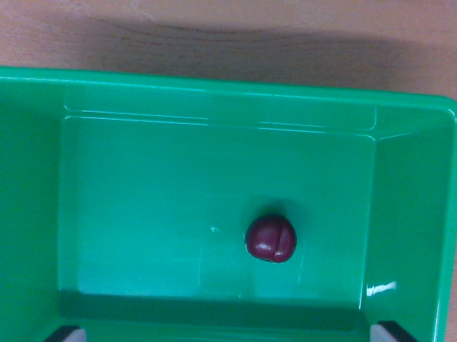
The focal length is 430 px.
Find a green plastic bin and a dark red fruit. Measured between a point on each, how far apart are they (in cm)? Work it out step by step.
Green plastic bin: pixel (137, 178), depth: about 47.7 cm
Dark red fruit: pixel (270, 240), depth: about 44.8 cm
Difference in the image plane: about 15.6 cm
Depth difference = 47.7 - 44.8 = 2.9 cm
Total distance = sqrt(difference in the image plane^2 + depth difference^2) = sqrt(15.6^2 + 2.9^2) = 15.9 cm
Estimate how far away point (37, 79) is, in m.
0.32
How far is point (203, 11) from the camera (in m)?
0.46
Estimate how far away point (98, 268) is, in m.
0.49
